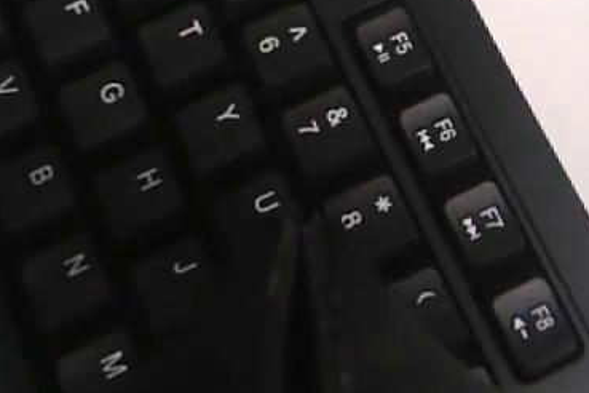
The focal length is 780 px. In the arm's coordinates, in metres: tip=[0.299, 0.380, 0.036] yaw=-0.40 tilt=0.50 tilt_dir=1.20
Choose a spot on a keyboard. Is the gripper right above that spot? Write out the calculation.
Keyboard: pixel (125, 5)
Where the gripper would land: (296, 299)
Offset right in the picture ≈ -0.036 m
Offset up in the picture ≈ 0.057 m
Picture right, in the arm's axes = (cos(yaw), sin(yaw)) = (cos(-0.40), sin(-0.40)) = (0.921, -0.389)
Picture up, in the arm's axes = (-sin(yaw), cos(yaw)) = (0.389, 0.921)
Move = offset right · picture right + offset up · picture up = -0.036 · (0.921, -0.389) + 0.057 · (0.389, 0.921) = (-0.011, 0.067) m
Target = tip + move = (0.299, 0.380) + (-0.011, 0.067) = (0.288, 0.447) m
Distance to move = √((-0.011)² + 0.067²) = 0.068 m
Lined up (within 0.02 m)? 0.068 ≥ 0.02, so no
